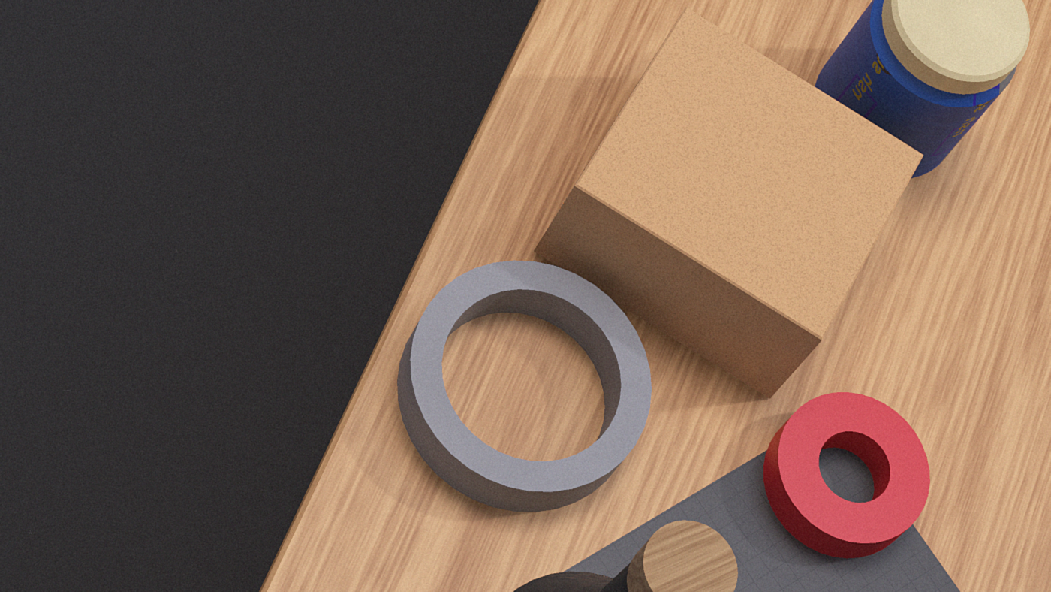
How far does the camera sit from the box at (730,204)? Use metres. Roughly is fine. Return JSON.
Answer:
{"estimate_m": 1.3}
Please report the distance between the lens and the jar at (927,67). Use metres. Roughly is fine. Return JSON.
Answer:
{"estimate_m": 1.3}
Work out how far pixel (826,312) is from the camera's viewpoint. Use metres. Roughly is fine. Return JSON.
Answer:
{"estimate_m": 1.2}
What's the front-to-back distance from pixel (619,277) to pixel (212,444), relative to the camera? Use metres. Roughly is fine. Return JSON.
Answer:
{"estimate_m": 0.7}
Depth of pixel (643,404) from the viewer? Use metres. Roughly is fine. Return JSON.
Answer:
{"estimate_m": 1.3}
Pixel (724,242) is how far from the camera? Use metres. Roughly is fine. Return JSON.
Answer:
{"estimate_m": 1.2}
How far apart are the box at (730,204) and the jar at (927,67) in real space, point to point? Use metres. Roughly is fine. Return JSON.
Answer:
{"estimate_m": 0.1}
